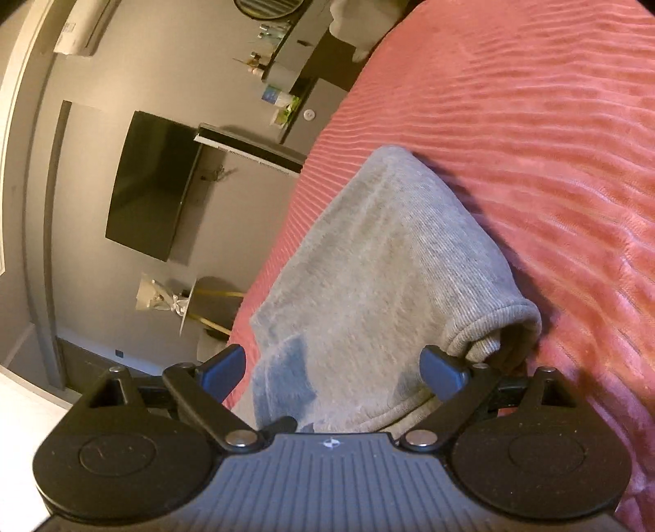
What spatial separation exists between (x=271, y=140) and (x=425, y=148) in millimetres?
1677

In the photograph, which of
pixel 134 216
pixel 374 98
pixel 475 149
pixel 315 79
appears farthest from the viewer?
pixel 134 216

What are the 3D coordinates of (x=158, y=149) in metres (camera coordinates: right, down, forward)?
(-1.162, -0.841, 1.599)

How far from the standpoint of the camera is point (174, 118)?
60.07 inches

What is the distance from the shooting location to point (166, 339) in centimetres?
244.2

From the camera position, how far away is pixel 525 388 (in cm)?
7.7

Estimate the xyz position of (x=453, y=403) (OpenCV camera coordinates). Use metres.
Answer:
(0.030, 0.032, 0.071)

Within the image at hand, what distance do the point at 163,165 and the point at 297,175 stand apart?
36.26 inches

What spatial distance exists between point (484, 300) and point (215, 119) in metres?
1.95

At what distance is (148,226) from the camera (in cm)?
185.9

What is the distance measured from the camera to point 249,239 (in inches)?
80.97

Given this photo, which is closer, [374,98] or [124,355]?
[374,98]

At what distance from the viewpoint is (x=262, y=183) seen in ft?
6.05

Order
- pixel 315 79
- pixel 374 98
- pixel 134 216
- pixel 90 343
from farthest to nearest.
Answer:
pixel 90 343, pixel 134 216, pixel 315 79, pixel 374 98

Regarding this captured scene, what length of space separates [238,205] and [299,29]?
3.883 feet

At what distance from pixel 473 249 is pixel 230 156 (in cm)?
190.6

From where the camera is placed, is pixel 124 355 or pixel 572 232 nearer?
pixel 572 232

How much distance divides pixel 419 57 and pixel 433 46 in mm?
36

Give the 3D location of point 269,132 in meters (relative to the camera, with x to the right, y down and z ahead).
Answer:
(-0.414, -0.888, 1.662)

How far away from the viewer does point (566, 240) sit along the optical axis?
11.7 cm

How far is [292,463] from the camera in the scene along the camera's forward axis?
0.05m

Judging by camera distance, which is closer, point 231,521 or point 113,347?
point 231,521

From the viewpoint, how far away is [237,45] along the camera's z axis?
1.33 m
